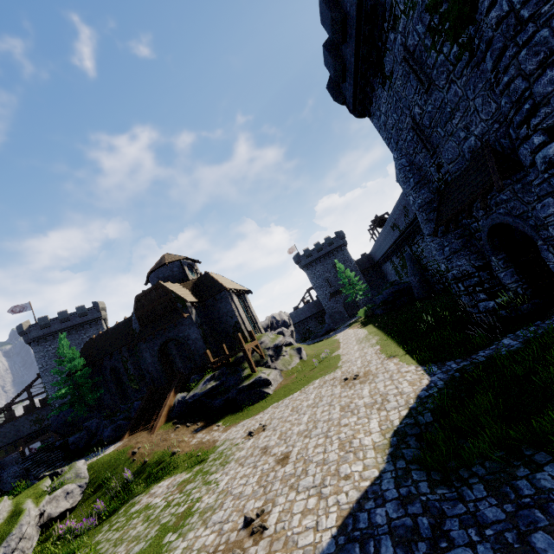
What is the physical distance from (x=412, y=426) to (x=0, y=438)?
5542 cm

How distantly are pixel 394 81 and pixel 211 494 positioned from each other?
58.9 feet

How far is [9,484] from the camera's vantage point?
20.5 m

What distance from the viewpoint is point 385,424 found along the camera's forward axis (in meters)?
8.33

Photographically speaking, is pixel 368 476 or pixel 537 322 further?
pixel 537 322

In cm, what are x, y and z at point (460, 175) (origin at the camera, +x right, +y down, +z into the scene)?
(734, -406, 1105)

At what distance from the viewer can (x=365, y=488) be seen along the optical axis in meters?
5.96

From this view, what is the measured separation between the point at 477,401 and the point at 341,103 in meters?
17.8

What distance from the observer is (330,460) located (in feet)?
25.0

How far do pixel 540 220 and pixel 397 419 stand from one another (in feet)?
25.4

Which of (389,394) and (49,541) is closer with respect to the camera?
(389,394)

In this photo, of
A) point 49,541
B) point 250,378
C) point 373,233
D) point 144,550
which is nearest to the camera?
point 144,550

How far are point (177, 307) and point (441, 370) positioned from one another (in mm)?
21701

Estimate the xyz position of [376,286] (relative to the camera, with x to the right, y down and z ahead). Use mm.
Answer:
(20991, 1908, 58156)

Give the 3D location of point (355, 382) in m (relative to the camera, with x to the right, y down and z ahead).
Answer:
(3.74, 5.02, 13.23)

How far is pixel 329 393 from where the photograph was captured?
44.2 ft

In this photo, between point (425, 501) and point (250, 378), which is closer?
point (425, 501)

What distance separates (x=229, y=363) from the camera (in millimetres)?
24438

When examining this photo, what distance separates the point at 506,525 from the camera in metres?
4.14

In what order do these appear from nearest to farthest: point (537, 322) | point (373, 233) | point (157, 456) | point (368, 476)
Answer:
point (368, 476) < point (537, 322) < point (157, 456) < point (373, 233)

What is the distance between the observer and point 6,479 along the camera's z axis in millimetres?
20688

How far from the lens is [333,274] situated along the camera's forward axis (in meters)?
57.6

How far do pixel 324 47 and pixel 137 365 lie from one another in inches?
1257
